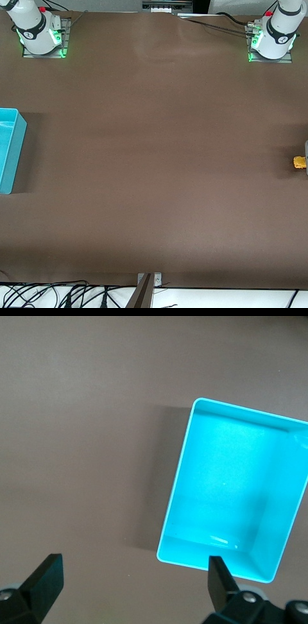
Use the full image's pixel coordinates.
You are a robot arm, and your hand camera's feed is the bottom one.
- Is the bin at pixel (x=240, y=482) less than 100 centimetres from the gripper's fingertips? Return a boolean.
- true
